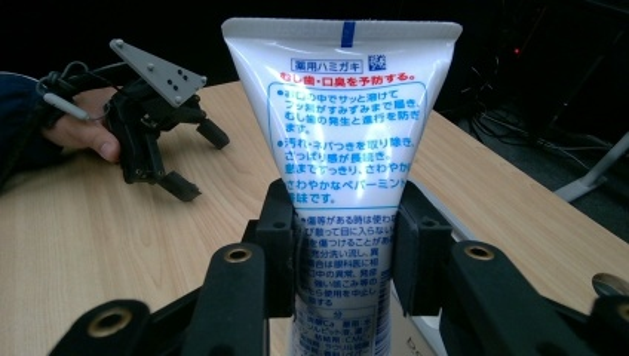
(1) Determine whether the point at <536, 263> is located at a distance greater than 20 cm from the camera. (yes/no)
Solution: yes
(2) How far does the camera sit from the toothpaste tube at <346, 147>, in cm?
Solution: 7.8 cm
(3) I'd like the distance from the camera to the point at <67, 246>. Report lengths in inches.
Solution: 12.0 in
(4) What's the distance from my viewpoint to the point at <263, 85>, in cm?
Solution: 7.8 cm
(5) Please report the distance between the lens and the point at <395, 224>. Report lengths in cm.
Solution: 8.4 cm
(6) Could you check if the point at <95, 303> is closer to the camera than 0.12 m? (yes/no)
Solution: no
